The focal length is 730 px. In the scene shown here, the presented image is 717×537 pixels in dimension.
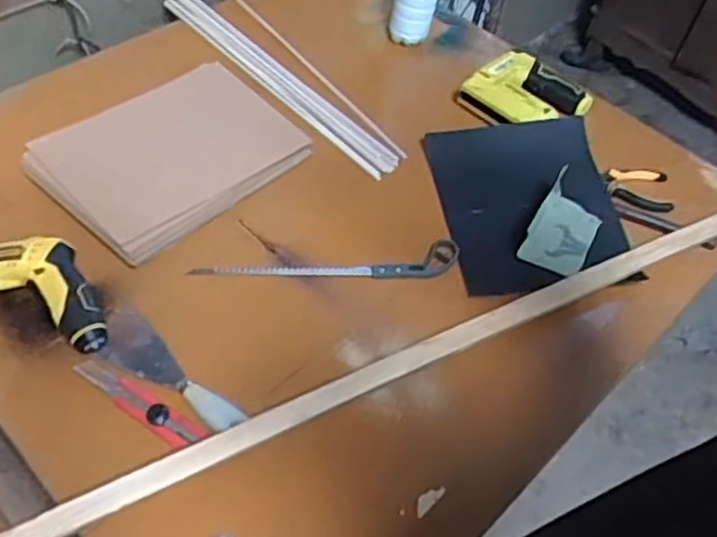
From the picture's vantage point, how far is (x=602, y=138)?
1.070m

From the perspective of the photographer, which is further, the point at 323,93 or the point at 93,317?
the point at 323,93

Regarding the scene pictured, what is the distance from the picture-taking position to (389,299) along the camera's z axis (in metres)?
0.857

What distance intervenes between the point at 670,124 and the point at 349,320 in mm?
1909

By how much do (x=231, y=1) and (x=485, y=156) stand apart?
484 millimetres

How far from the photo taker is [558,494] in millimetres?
1631

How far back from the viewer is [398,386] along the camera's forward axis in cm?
76.6

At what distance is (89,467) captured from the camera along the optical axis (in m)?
0.689

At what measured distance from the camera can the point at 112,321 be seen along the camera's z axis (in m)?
0.781

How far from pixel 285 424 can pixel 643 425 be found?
129.3cm

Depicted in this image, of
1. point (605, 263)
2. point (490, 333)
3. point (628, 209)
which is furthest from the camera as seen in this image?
point (628, 209)

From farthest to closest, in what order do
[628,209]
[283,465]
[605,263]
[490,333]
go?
[628,209]
[605,263]
[490,333]
[283,465]

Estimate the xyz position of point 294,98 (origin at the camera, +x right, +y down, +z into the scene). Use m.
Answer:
(-0.094, -0.248, 1.057)

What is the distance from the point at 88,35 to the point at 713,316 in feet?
5.497

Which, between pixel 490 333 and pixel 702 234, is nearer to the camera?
pixel 490 333

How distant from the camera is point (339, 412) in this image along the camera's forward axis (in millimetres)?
738

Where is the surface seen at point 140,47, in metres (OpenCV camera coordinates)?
(-0.330, -0.335, 1.094)

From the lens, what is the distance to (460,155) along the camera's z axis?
103.4cm

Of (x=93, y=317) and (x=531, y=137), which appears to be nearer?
(x=93, y=317)

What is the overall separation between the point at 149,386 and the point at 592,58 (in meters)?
2.238

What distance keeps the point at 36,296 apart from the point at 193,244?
185mm

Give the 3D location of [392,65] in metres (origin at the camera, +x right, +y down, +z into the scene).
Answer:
(0.055, -0.329, 1.185)

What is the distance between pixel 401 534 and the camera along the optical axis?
0.719 metres
